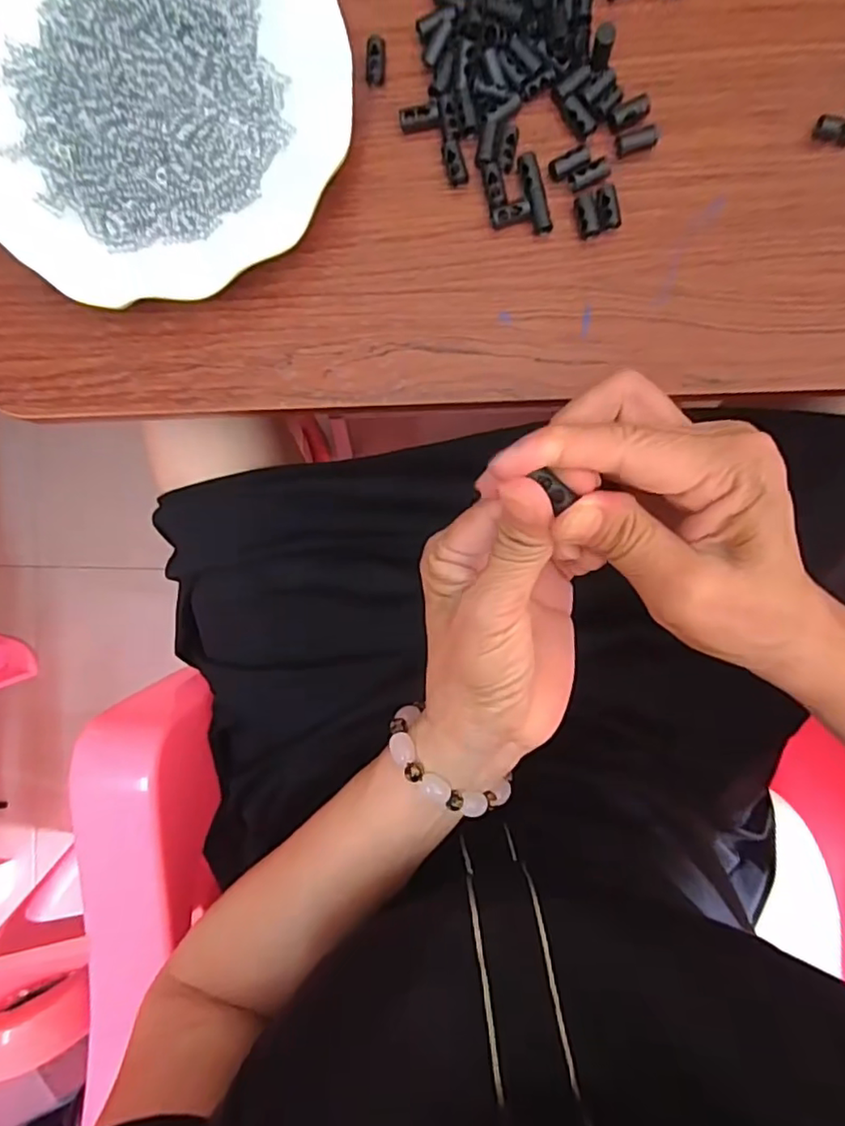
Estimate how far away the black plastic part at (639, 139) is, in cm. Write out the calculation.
Opposite edges: (615, 147), (659, 134)
Physical size ~ 2.2 cm
Size in pixels = sqrt((659 - 615)**2 + (147 - 134)**2) = 46 px
Focal length ~ 610 px
Depth = focal length * physical size / size in pixels = 610 * 2.2 / 46 = 29.2 cm
